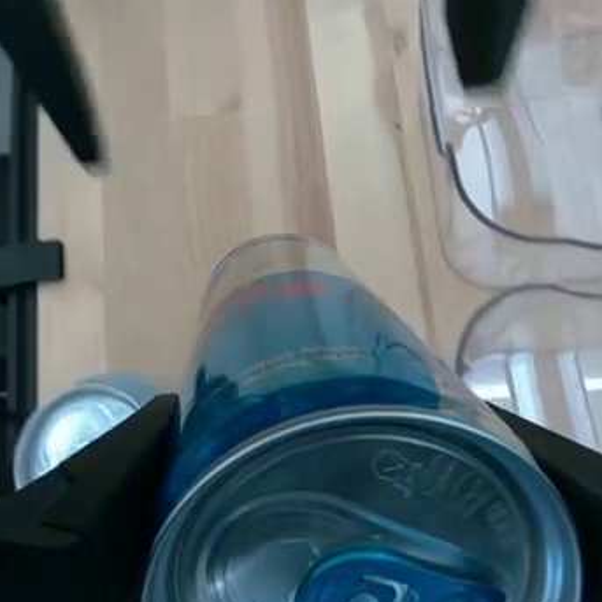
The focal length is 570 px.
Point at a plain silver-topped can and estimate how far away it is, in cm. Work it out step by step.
Position in the image: (97, 404)
Edges: (13, 460), (139, 375)
Size in pixels = √((139 - 13)² + (460 - 375)²) = 152 px
Actual size ≈ 5.4 cm
Distance = focal length · actual size / size in pixels = 570 · 5.4 / 152 = 20.2 cm
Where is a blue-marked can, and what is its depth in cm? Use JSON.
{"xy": [369, 513], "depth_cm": 6.5}
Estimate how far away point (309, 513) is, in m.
0.07
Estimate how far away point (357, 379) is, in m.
0.07
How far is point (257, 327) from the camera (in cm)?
9.3
